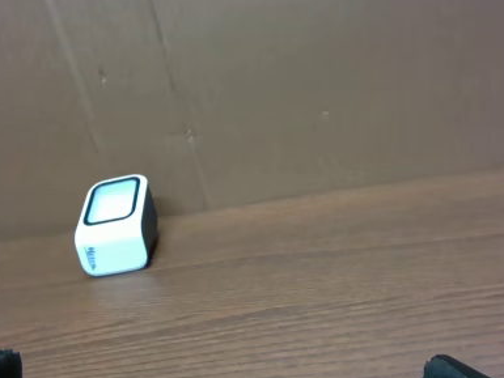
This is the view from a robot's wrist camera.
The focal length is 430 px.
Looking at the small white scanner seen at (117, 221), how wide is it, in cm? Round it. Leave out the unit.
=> 10
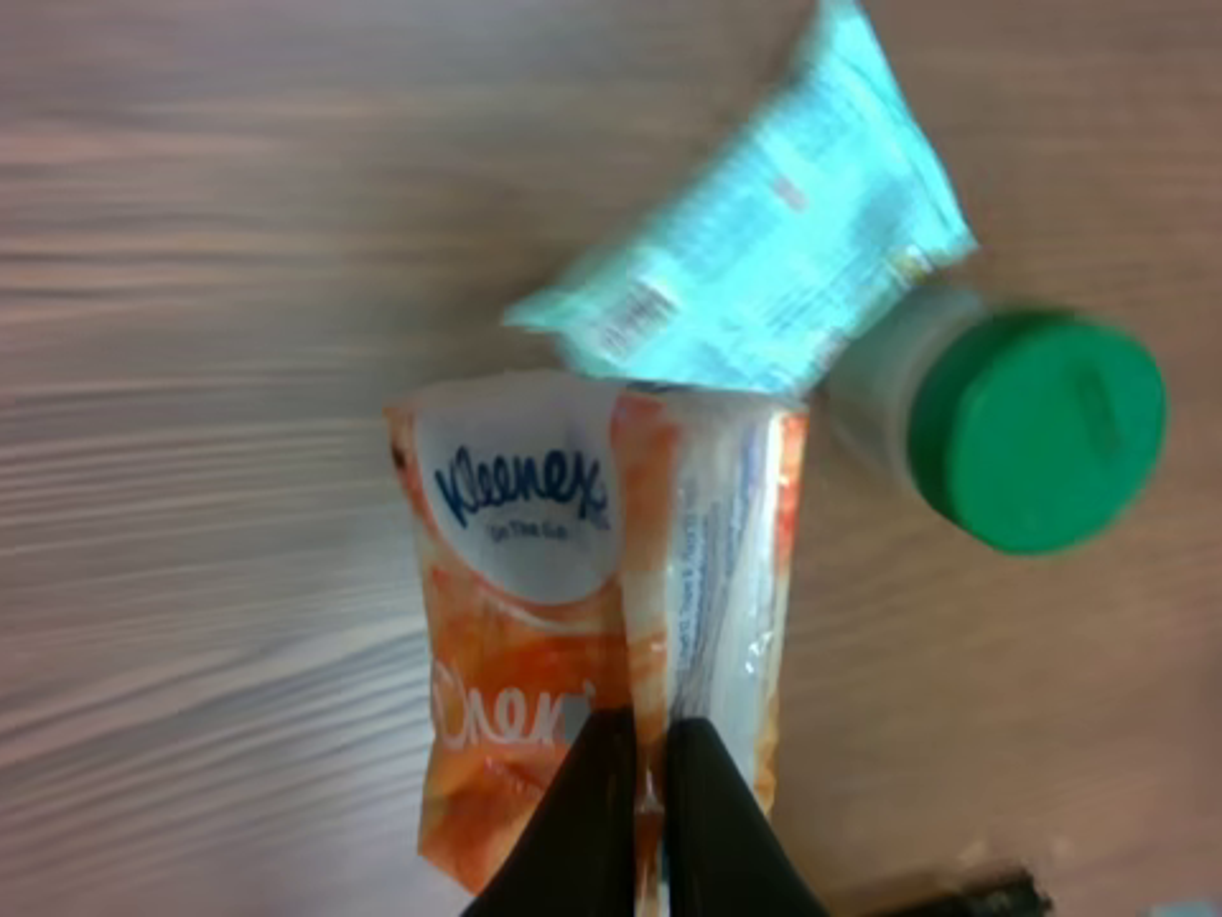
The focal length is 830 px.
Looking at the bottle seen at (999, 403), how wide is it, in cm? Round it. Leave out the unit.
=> 8
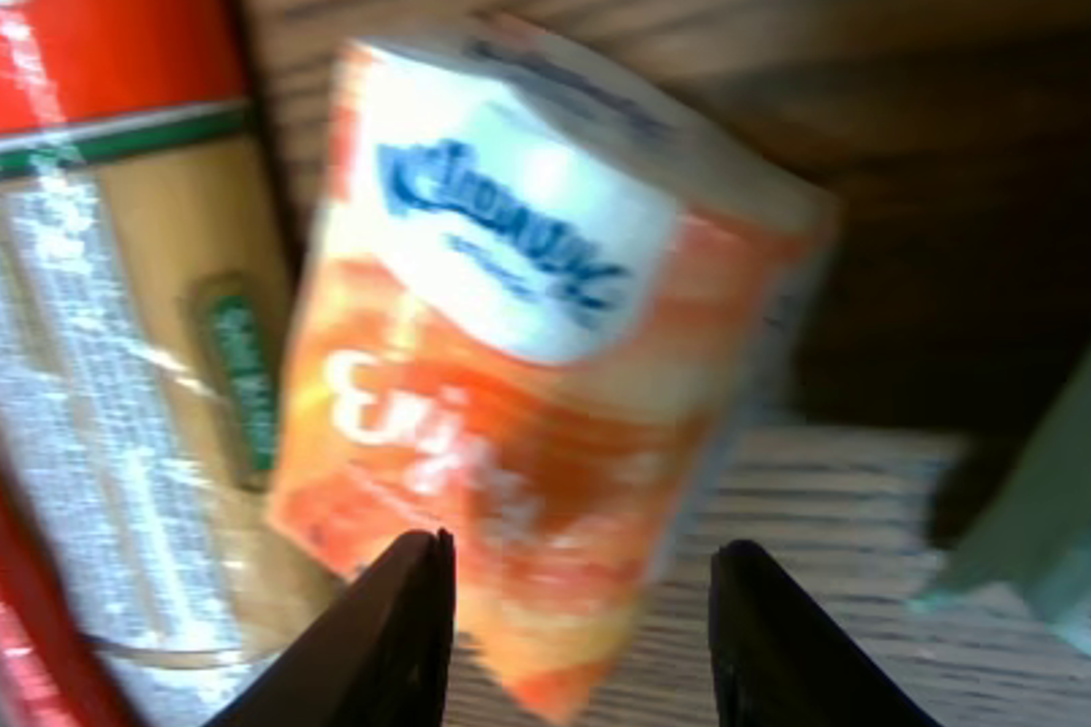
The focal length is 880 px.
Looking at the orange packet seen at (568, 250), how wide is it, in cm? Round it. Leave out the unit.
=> 5
